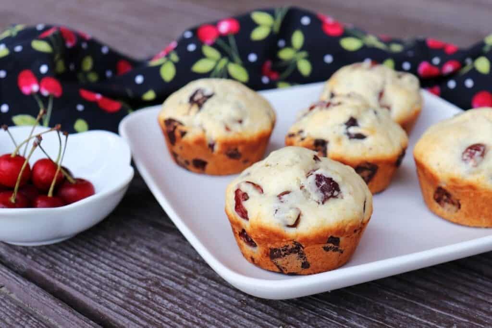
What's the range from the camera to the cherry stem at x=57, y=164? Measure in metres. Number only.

0.465

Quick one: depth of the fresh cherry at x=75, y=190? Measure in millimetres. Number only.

460

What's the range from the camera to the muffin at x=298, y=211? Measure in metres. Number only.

0.417

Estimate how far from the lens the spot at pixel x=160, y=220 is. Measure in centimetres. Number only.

48.5

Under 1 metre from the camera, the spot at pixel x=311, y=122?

yes

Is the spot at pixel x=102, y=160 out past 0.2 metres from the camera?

yes

